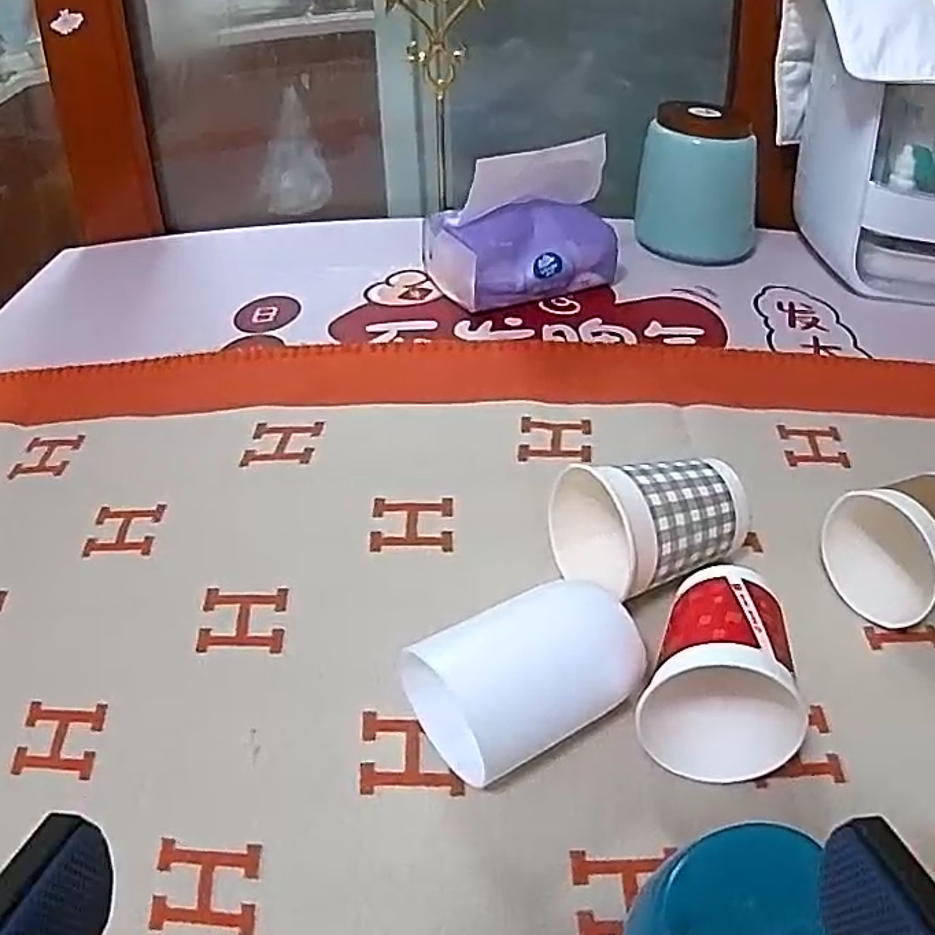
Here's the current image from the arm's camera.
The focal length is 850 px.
Operator: Copying the photo's arrangement of the red paper cup located at (721,710) and the white plastic cup located at (524,673) onto a shelf, which side would the white plastic cup located at (524,673) occupy, left or right?
Robot: Left
Operator: Gust hitting the red paper cup located at (721,710) on its centre-facing side: would it move left or right in the photo?
Robot: Right
